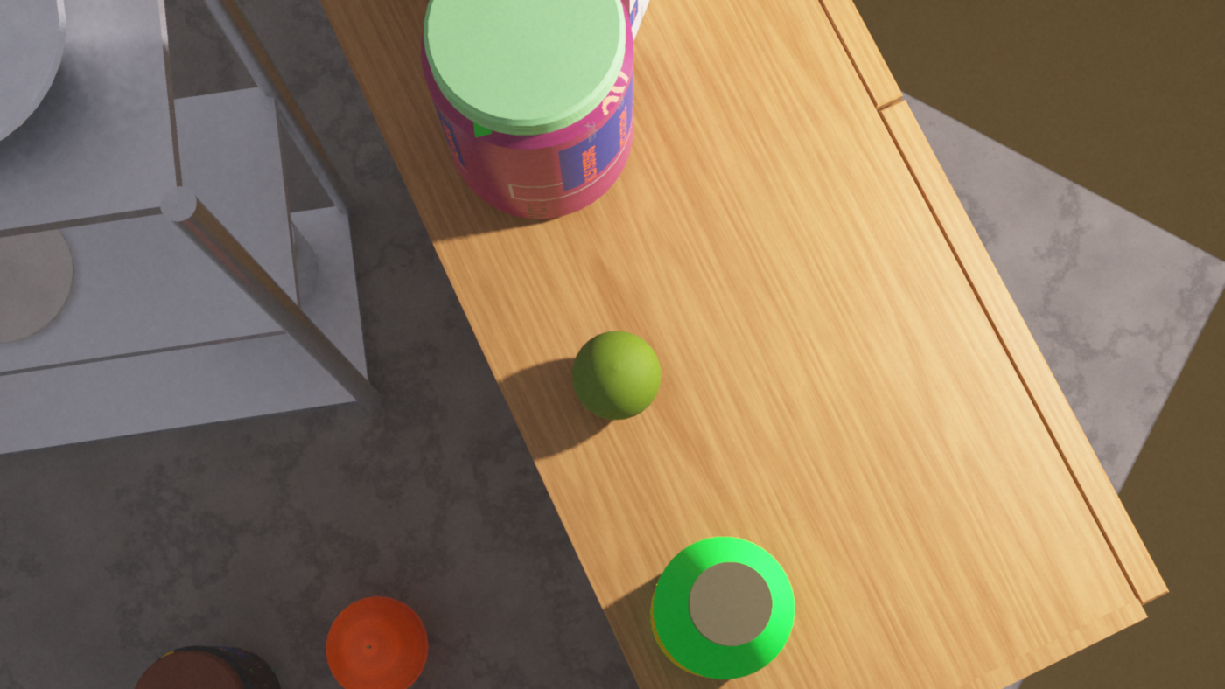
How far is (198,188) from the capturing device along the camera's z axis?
1.02 metres

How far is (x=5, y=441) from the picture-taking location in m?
1.27

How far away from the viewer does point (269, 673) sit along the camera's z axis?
1224mm

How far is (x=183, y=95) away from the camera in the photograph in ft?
4.40

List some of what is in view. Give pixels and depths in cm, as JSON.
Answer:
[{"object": "ball", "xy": [616, 375], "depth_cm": 68.8}]

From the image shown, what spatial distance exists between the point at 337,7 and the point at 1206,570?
1776 millimetres

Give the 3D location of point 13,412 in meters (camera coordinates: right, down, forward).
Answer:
(-0.482, 0.055, 1.279)

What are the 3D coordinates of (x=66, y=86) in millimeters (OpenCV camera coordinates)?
(-256, -121, 746)

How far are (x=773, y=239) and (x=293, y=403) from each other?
0.64 metres

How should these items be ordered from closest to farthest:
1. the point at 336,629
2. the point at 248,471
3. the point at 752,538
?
the point at 752,538, the point at 336,629, the point at 248,471

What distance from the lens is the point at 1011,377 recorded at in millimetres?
726

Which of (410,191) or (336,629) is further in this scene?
(336,629)

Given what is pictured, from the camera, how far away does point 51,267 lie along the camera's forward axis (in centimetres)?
101.1

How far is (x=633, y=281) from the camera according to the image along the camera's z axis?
2.416 feet

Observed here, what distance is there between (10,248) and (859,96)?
56.9 centimetres

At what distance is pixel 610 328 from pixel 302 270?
1.872ft

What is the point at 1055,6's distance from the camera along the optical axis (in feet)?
7.72

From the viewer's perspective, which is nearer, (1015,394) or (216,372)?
(1015,394)
